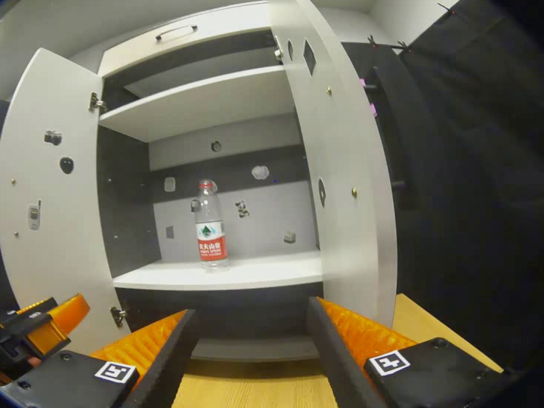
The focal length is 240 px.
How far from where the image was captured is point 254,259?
0.615m

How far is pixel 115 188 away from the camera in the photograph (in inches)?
20.47

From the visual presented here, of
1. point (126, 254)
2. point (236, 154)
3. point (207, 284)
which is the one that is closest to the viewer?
point (207, 284)

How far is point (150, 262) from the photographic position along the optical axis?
0.644 metres

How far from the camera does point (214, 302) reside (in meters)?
0.743

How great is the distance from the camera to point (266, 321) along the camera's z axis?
24.10 inches

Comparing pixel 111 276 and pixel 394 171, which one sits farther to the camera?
pixel 394 171

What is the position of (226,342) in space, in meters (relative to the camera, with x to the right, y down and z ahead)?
(-0.106, 0.404, 0.503)

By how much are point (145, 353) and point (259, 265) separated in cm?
47.3

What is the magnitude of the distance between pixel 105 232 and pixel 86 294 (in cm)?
18.0

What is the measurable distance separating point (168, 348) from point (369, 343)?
9.7 cm

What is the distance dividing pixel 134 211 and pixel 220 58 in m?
0.548

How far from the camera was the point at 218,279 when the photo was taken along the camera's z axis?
44.3 cm

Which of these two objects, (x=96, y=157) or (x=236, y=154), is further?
(x=236, y=154)

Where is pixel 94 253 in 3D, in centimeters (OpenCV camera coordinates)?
(-39.2, 12.6, 41.0)

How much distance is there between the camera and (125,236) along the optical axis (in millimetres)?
540

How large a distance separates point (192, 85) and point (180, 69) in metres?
0.196

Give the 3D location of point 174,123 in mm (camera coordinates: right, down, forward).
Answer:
(-267, -259, 589)

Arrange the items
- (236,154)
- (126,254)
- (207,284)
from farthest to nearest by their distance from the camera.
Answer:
(236,154), (126,254), (207,284)

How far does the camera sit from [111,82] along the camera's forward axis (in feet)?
1.545

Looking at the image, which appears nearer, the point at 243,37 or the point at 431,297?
the point at 243,37

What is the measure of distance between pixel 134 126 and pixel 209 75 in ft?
0.912

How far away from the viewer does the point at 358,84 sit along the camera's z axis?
0.153 meters
